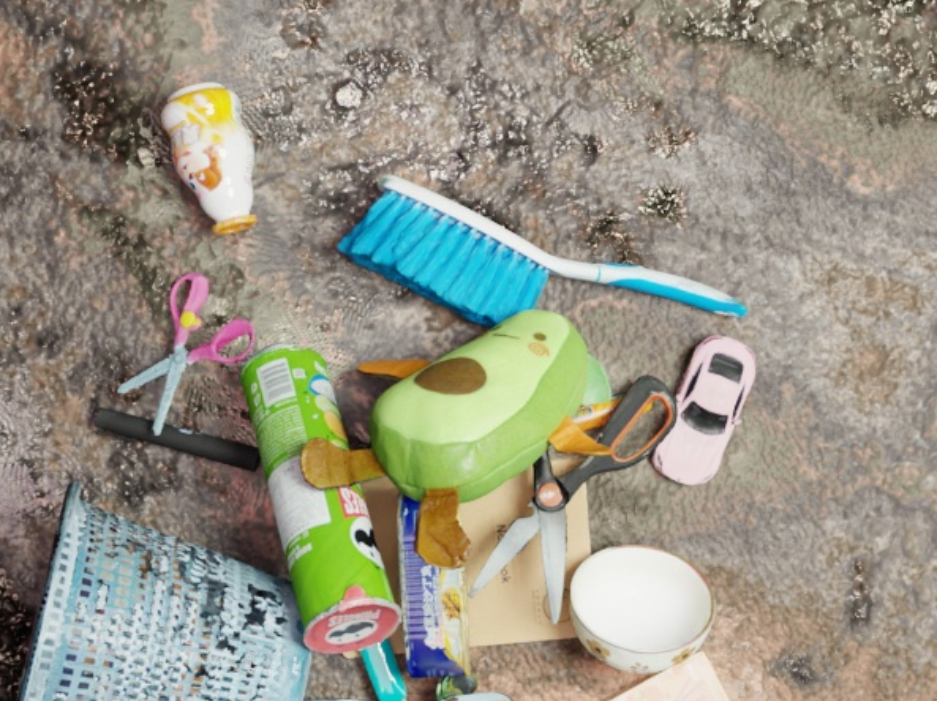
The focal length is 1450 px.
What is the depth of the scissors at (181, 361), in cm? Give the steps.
Edges: (152, 425), (253, 335)
Real size across the view ≈ 10.6 cm
Apparent size = sqrt((253 - 152)^2 + (425 - 335)^2) = 135 px
Depth = focal length * real size / apparent size = 1450 * 10.6 / 135 = 113.9 cm
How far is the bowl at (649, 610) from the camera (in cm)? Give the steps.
Edges: (570, 610), (714, 610)
Real size across the view ≈ 11.3 cm
Apparent size = 714 - 570 = 144 px
Depth = focal length * real size / apparent size = 1450 * 11.3 / 144 = 113.8 cm
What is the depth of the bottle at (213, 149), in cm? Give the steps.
Edges: (192, 84), (236, 232)
Real size across the view ≈ 11.9 cm
Apparent size = sqrt((236 - 192)^2 + (232 - 84)^2) = 154 px
Depth = focal length * real size / apparent size = 1450 * 11.9 / 154 = 112.0 cm
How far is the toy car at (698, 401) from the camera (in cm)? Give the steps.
Edges: (733, 338), (679, 483)
Real size across the view ≈ 12.4 cm
Apparent size = sqrt((733 - 679)^2 + (483 - 338)^2) = 155 px
Depth = focal length * real size / apparent size = 1450 * 12.4 / 155 = 116.0 cm
